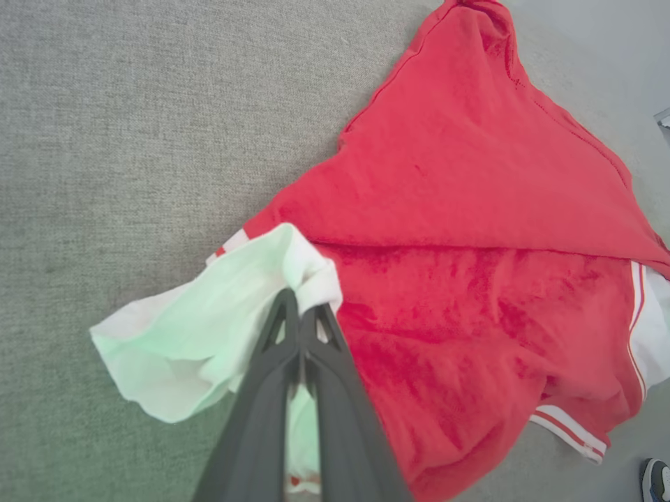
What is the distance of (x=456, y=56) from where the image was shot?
24.3cm

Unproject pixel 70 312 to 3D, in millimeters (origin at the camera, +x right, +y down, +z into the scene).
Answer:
(-99, 23, 119)

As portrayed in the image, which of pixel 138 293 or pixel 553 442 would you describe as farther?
pixel 553 442

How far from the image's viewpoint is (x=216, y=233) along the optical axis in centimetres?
14.9

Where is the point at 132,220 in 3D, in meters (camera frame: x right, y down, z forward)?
(-0.084, -0.012, 0.135)

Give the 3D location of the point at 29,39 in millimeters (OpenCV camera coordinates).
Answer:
(-141, -98, 138)

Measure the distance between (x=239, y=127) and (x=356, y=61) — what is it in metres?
0.10

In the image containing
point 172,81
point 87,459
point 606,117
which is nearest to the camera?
point 87,459

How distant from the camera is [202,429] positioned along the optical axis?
0.431ft

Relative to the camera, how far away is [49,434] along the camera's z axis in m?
0.11

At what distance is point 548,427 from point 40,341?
10.73 inches

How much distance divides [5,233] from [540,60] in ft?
1.45

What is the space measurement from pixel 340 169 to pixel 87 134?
0.11 m

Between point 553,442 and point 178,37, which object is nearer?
point 178,37

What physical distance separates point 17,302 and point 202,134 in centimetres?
10.2

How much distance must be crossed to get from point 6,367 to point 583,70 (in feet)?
1.83

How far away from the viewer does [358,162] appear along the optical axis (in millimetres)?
180

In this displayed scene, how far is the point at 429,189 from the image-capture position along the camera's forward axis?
0.20m

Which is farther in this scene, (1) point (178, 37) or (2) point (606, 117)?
(2) point (606, 117)

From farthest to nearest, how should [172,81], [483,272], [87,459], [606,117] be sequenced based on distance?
1. [606,117]
2. [483,272]
3. [172,81]
4. [87,459]

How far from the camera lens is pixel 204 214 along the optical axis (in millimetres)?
148

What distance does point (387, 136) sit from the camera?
199 millimetres

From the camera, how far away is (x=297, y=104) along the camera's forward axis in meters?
0.19
